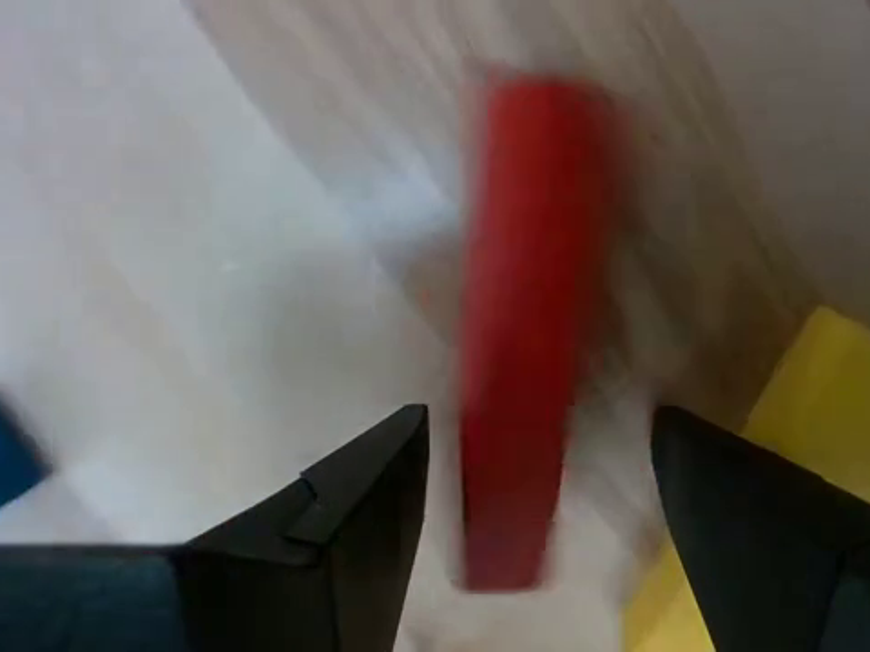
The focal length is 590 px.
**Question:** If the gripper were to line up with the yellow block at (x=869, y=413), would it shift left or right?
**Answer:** Right.

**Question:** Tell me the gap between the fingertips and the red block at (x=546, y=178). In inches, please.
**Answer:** About 1.9 inches.

